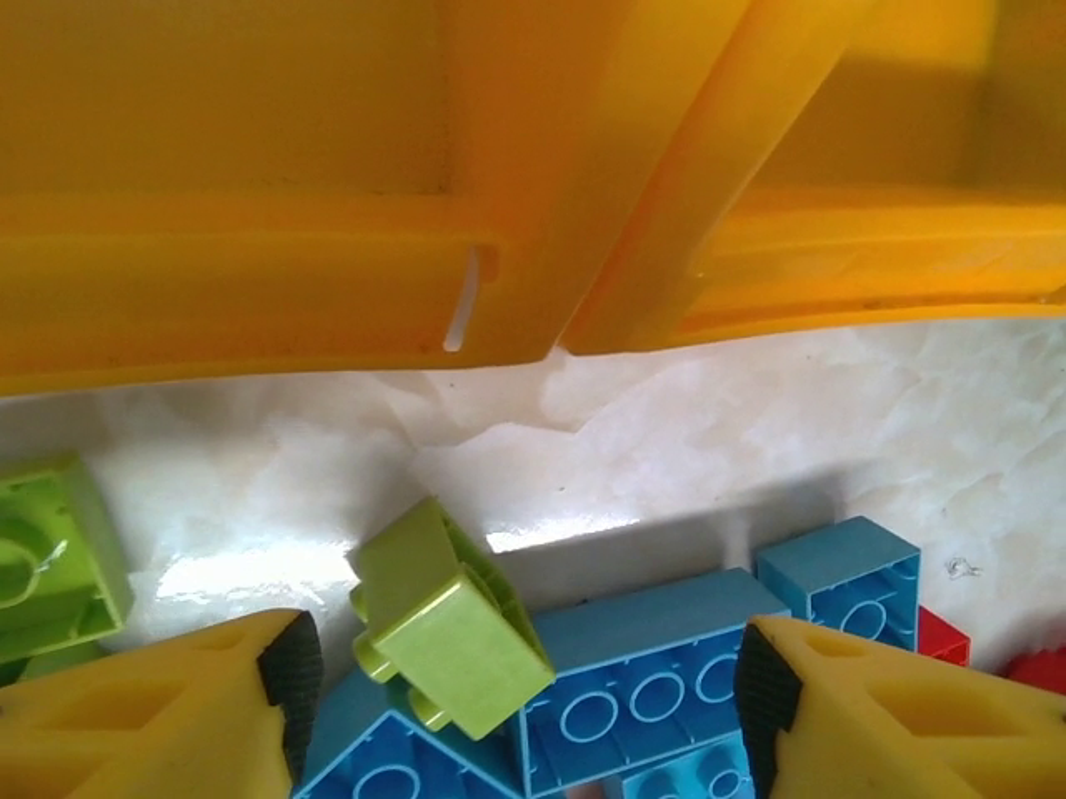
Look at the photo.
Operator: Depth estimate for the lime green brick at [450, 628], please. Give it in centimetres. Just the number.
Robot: 10.9
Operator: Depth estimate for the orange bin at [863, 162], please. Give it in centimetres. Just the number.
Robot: 14.1
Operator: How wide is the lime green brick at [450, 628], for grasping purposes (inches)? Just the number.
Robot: 1.7
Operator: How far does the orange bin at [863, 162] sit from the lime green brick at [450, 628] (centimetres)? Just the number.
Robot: 12.8
